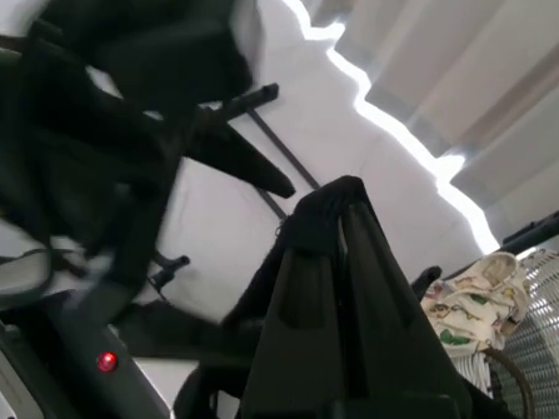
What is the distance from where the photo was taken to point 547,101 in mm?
846

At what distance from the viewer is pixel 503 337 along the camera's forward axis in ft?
1.880

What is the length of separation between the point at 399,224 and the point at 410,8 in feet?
1.899

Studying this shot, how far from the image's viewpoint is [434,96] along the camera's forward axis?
3.480 ft

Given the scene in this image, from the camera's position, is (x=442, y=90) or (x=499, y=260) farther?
(x=442, y=90)

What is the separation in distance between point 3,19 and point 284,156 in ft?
2.807

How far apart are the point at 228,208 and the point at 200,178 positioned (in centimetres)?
11.1

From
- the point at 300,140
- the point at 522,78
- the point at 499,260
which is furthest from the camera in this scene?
the point at 300,140

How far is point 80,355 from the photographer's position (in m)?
0.611

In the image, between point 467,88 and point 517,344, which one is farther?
point 467,88

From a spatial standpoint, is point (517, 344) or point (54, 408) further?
point (517, 344)

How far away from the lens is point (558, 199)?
0.905 m

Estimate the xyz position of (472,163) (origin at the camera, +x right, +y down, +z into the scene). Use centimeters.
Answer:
(51.4, -12.4, 105.5)

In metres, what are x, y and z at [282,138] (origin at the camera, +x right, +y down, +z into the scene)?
(0.009, -0.215, 1.217)

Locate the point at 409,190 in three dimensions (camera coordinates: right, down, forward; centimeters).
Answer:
(40.2, -5.9, 123.3)

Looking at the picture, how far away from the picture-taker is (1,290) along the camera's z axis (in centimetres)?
59.5

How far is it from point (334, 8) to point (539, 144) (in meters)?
0.702

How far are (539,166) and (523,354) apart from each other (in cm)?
42.9

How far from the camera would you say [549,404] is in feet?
2.466

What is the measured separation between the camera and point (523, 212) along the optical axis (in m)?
0.986

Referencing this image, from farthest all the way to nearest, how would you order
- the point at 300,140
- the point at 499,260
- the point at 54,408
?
the point at 300,140
the point at 499,260
the point at 54,408

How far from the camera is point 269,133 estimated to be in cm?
120.2

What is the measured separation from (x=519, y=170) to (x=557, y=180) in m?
0.088
